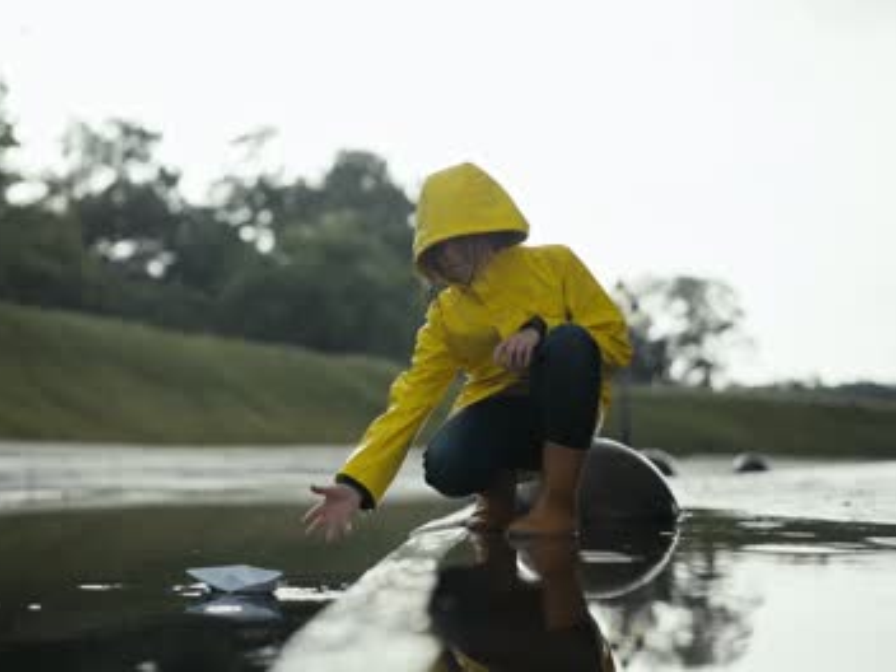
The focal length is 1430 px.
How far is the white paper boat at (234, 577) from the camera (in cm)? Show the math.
Edges: (186, 573), (283, 573)
Actual size ≈ 27.6 cm
Apparent size = 283 - 186 = 97 px
Depth = focal length * actual size / apparent size = 1430 * 27.6 / 97 = 406.9 cm
